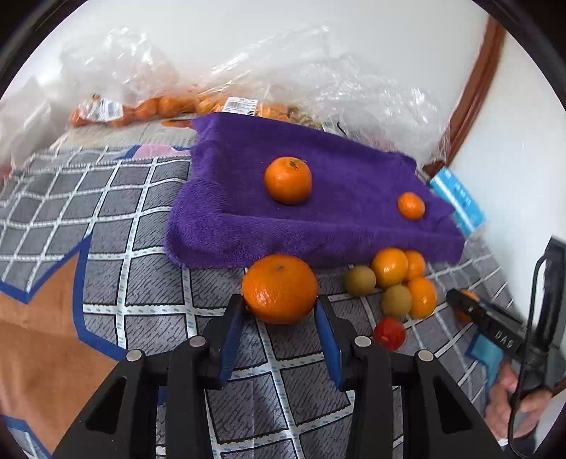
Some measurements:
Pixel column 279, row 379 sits 9.9 centimetres from the camera.
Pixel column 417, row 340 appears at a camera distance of 14.1 centimetres.
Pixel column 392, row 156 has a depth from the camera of 33.8 centimetres.
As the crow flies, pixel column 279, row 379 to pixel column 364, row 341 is 5.4 centimetres.
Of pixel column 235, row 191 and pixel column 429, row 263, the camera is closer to pixel column 235, row 191.
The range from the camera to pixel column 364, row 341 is 7.3 centimetres.
